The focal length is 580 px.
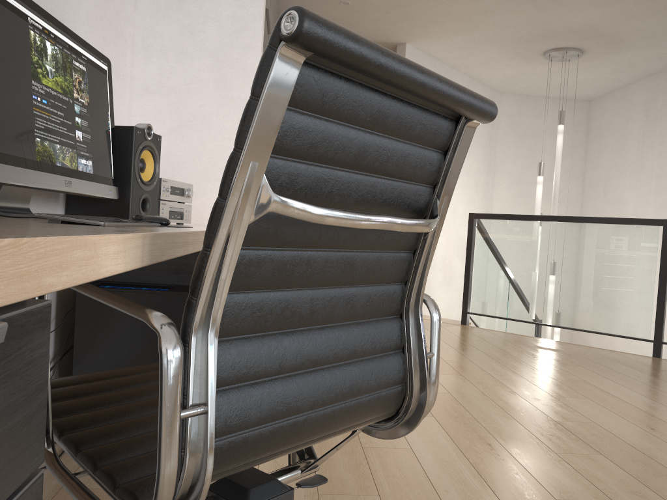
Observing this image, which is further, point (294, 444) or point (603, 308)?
point (603, 308)

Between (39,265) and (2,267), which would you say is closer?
(2,267)

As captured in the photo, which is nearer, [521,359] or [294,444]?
[294,444]

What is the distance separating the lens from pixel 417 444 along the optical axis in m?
2.12

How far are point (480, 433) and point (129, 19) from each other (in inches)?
93.1

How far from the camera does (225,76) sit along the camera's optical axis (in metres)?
2.77

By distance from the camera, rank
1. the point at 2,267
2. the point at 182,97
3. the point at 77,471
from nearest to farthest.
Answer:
the point at 2,267 → the point at 77,471 → the point at 182,97

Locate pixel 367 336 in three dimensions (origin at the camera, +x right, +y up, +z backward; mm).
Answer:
(54, -139, -925)

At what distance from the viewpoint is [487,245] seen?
504 centimetres

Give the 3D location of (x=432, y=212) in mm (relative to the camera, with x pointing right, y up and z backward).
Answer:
(164, 62, -951)

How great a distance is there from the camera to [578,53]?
18.7 feet

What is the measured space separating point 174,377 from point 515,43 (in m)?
5.80

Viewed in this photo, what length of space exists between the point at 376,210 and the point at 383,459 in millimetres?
1355

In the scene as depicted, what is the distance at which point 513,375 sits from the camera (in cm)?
332

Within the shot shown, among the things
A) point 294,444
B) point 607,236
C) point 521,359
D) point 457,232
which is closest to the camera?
point 294,444

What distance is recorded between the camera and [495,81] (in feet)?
23.0

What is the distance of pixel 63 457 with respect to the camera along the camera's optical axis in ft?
5.96

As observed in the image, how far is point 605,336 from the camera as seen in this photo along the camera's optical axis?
22.8ft

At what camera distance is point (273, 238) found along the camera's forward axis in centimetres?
72

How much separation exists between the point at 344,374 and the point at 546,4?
468 centimetres

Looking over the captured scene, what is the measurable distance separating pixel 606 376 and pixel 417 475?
210cm

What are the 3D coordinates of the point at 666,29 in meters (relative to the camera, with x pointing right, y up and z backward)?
(2.90, 1.92, -5.03)

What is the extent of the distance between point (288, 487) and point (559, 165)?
17.8 ft
